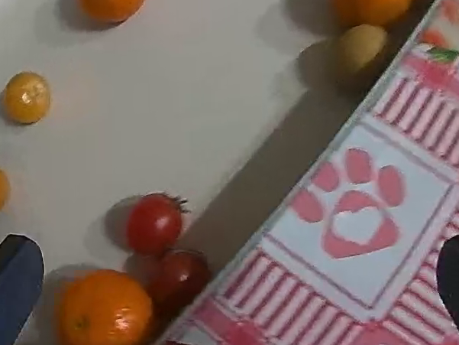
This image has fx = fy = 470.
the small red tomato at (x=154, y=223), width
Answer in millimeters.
Approximately 20 millimeters.

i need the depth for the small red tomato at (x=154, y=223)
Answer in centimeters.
Looks like 16.9 centimeters.

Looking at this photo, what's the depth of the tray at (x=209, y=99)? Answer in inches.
Estimated at 8.2 inches.

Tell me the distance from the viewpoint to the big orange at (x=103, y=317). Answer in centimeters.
Close to 14.6 centimeters.

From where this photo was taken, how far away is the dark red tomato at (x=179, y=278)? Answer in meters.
Maybe 0.160 meters.

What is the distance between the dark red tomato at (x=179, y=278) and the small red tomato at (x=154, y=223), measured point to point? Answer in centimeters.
roughly 2.3 centimeters

